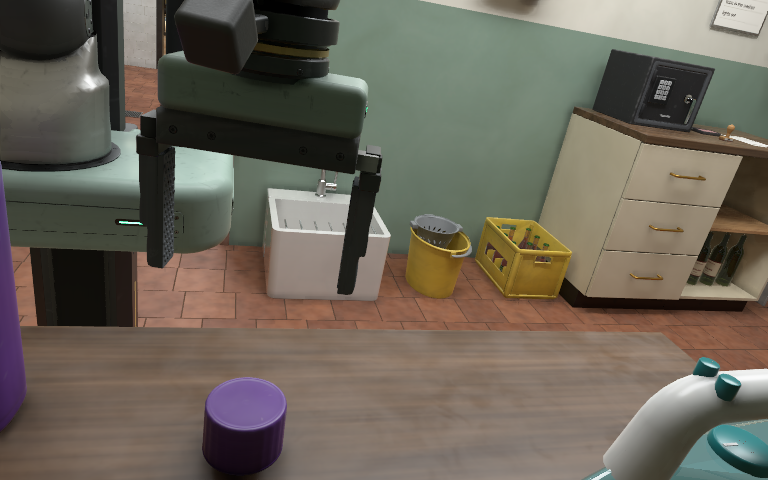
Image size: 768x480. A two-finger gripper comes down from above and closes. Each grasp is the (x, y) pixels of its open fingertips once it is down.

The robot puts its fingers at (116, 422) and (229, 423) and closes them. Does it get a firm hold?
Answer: No

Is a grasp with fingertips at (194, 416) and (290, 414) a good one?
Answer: Yes

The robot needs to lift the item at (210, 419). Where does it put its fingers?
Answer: [[187, 435], [297, 436]]

